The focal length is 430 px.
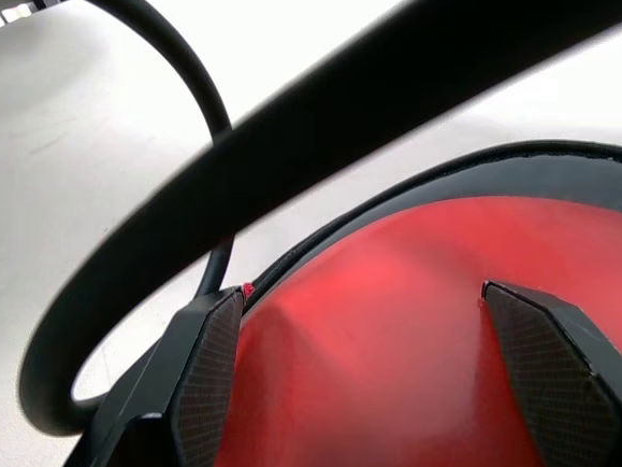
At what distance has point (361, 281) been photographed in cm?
11.2

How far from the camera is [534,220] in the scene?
4.62 inches

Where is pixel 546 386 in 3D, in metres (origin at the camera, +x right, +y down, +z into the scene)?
(0.042, 0.027, 0.074)

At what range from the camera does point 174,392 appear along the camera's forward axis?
0.062 m

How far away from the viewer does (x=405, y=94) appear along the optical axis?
0.038 m

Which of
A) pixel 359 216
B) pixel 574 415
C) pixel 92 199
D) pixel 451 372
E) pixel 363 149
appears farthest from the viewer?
pixel 92 199

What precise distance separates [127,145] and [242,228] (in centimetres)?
21.6

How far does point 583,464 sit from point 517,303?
0.031 m

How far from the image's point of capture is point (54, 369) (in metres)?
0.061

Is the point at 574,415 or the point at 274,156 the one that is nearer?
the point at 274,156

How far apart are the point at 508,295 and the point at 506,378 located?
18 mm

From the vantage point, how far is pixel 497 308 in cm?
9.7

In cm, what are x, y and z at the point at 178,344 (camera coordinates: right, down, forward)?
(-2.2, 1.9, 7.1)

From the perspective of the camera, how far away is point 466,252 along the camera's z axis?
114mm

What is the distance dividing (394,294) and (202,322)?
5.2cm

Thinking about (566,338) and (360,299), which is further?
(360,299)

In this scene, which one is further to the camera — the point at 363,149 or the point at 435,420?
the point at 435,420

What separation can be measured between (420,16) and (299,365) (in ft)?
0.267

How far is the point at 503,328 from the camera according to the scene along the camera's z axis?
93mm

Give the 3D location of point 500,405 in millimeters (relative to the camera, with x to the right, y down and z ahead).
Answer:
(39, 36, 88)

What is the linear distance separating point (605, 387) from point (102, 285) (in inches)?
2.78

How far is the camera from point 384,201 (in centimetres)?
14.7

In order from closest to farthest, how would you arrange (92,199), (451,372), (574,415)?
(574,415), (451,372), (92,199)
